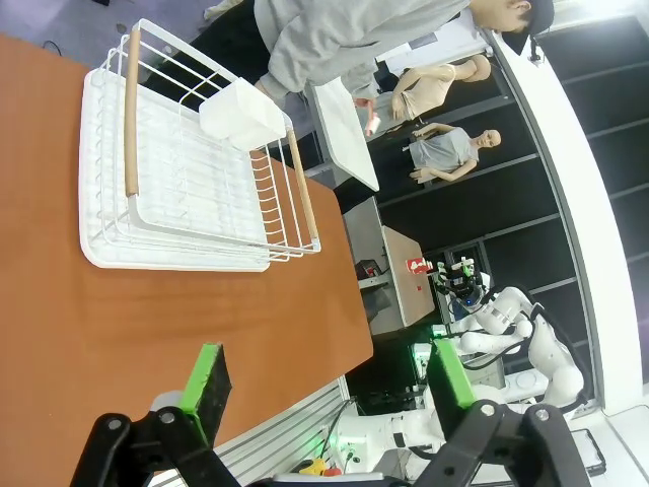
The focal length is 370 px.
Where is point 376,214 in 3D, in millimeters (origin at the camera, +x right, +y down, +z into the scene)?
(734, -483, 4957)

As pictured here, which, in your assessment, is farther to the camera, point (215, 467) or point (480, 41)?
point (480, 41)

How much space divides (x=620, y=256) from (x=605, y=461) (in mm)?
2496

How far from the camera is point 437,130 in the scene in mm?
2883

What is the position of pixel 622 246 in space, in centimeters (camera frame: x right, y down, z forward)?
(379.5, -5.1, 356.0)

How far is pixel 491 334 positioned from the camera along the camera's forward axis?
1.127 meters

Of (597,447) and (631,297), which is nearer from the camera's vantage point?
(597,447)

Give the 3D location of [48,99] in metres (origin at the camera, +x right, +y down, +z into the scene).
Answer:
(-0.373, -0.204, 0.369)

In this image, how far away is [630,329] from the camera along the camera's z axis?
333.6 cm

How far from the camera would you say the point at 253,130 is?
2.110ft

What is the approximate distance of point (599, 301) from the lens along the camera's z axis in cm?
359.9

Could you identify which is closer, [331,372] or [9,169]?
[9,169]

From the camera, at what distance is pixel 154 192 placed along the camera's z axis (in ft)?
1.748

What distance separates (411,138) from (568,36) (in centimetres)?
409.3

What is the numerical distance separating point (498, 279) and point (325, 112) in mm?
3910

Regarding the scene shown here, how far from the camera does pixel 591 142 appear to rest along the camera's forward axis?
12.938ft

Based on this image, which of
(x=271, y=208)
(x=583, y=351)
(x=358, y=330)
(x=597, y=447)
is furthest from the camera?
(x=583, y=351)

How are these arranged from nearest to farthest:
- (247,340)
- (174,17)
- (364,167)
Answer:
(247,340) → (364,167) → (174,17)

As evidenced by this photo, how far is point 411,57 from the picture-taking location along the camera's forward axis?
480.1 centimetres

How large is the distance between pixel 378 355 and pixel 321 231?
1248 mm

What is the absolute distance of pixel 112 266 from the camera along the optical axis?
416 mm

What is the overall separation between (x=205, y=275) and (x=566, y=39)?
6237 mm

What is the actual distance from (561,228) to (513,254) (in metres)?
0.743
